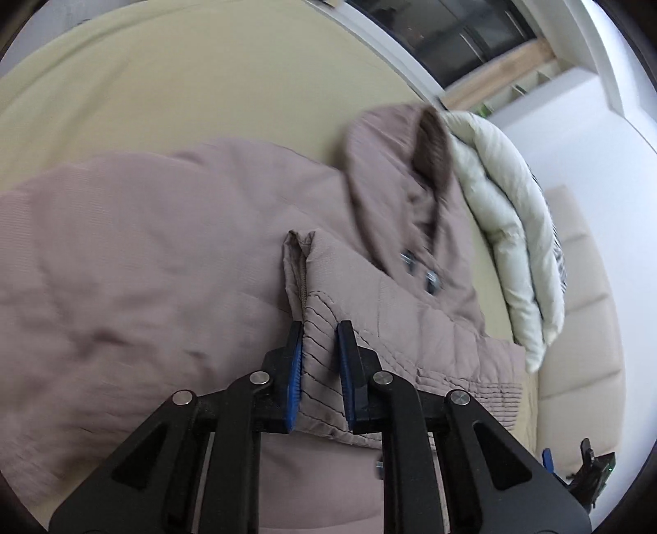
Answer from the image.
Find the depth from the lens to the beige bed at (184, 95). 17.4 cm
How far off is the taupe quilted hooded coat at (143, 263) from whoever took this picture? 11.6 cm
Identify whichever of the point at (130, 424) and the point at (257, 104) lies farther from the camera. The point at (257, 104)
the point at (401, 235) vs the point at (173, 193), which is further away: The point at (401, 235)
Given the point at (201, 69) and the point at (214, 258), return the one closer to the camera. The point at (214, 258)
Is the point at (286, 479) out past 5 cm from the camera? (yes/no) Yes
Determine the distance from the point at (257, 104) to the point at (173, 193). 15.9 cm
